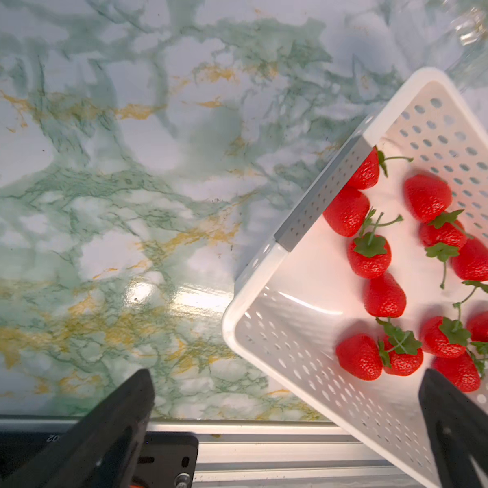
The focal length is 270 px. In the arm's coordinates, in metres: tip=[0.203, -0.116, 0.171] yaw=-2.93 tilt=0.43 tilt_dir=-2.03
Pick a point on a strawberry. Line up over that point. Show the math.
Strawberry: at (358, 358)
Where the gripper would land: (245, 297)
Offset right in the image ~ 0.114 m
Offset up in the image ~ -0.088 m
Image right, in the arm's axes = (cos(yaw), sin(yaw)) = (cos(-2.93), sin(-2.93)) = (-0.978, -0.210)
Image up, in the arm's axes = (-sin(yaw), cos(yaw)) = (0.210, -0.978)
Move = offset right * image right + offset up * image up = 0.114 * (-0.978, -0.210) + (-0.088) * (0.210, -0.978) = (-0.130, 0.062) m
New position = tip + move = (0.203, -0.116) + (-0.130, 0.062) = (0.073, -0.054) m
Distance to move = sqrt((-0.130)**2 + 0.062**2) = 0.144 m
Lined up before the move (within 0.02 m)? 0.144 >= 0.02, so no
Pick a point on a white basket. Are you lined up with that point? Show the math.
White basket: at (296, 309)
Where the gripper would land: (245, 297)
Offset right in the image ~ 0.059 m
Offset up in the image ~ -0.044 m
Image right, in the arm's axes = (cos(yaw), sin(yaw)) = (cos(-2.93), sin(-2.93)) = (-0.978, -0.210)
Image up, in the arm's axes = (-sin(yaw), cos(yaw)) = (0.210, -0.978)
Move = offset right * image right + offset up * image up = 0.059 * (-0.978, -0.210) + (-0.044) * (0.210, -0.978) = (-0.067, 0.031) m
New position = tip + move = (0.203, -0.116) + (-0.067, 0.031) = (0.136, -0.085) m
Distance to move = sqrt((-0.067)**2 + 0.031**2) = 0.074 m
Lined up (within 0.02 m)? 0.074 >= 0.02, so no
